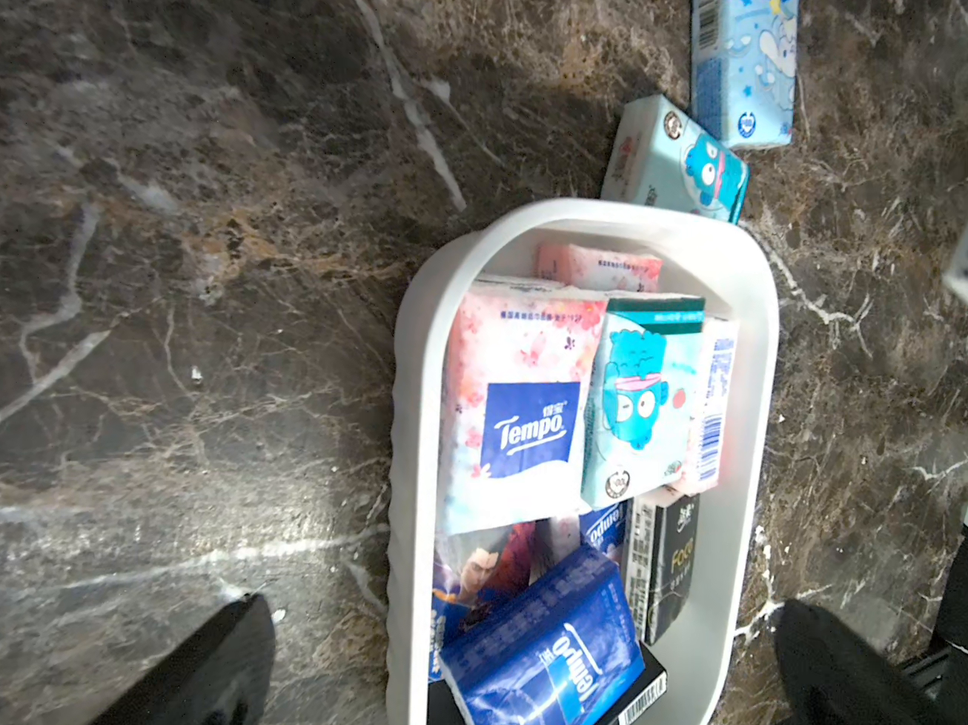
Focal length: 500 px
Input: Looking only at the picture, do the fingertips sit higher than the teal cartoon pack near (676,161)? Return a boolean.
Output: False.
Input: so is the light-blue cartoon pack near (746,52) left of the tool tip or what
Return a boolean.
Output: false
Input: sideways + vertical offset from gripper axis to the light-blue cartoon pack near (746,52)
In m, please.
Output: The alignment correction needed for the light-blue cartoon pack near (746,52) in the end effector's frame is 0.098 m to the right and 0.097 m up.
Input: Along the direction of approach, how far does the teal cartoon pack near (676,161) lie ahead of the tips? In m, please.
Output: It's 0.163 m.
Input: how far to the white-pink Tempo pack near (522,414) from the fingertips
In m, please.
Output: The fingertips are 0.067 m from the white-pink Tempo pack near (522,414).
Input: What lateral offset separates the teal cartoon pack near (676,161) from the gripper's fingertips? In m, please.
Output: 0.061 m to the right, approximately.
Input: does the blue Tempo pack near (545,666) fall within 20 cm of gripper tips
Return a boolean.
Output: true
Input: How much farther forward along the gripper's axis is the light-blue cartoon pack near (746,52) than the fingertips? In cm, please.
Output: Approx. 20.1 cm.
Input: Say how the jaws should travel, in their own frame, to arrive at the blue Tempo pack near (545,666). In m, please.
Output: Using the gripper's own axes, the move from the fingertips to the blue Tempo pack near (545,666) is 0.003 m to the right, 0.092 m down and 0.051 m forward.
